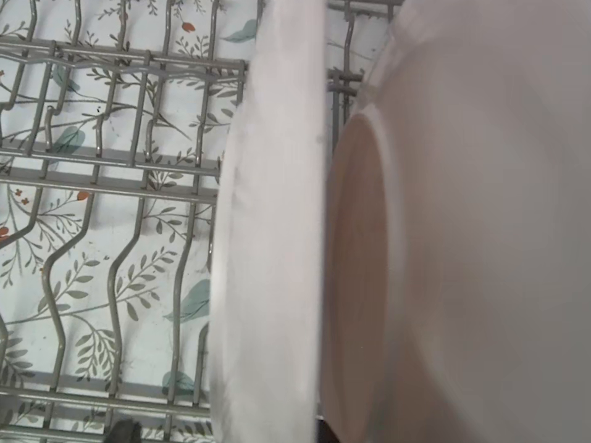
Say the depth of pixel 25,129. Depth: 221 millimetres.
470 millimetres — is pixel 109,388 closer than that to the camera? yes
So how far is pixel 139,59 from pixel 506,94? Roughly 222 millimetres.
Judge whether pixel 103,410 lies more than 90 millimetres away from the camera. yes
